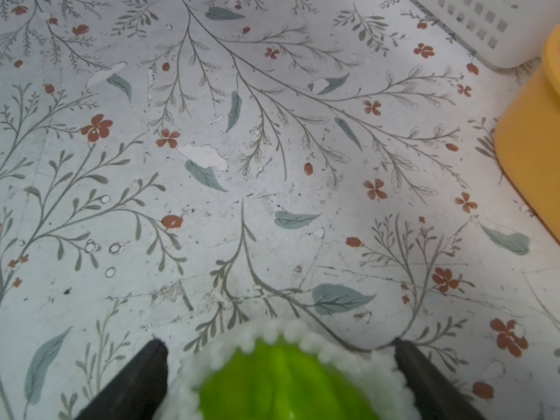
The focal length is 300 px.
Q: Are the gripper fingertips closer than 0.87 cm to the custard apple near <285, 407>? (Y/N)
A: N
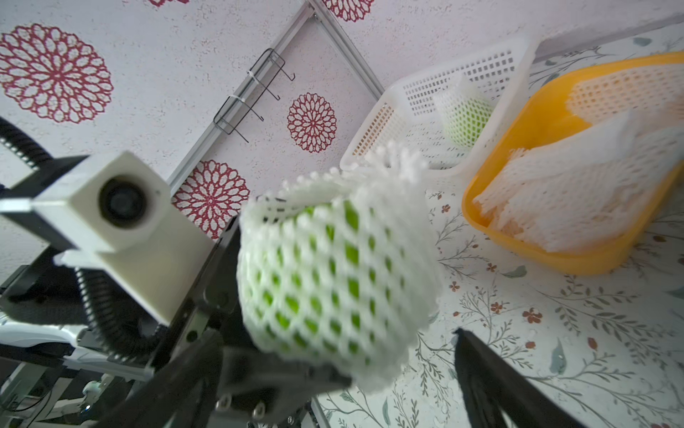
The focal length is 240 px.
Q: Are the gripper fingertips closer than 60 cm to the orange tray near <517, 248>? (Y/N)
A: Y
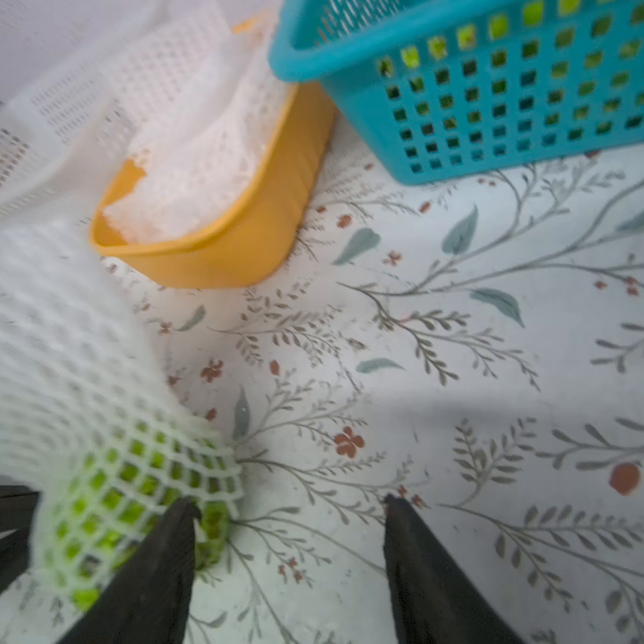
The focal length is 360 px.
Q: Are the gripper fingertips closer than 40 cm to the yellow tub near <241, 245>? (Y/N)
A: Y
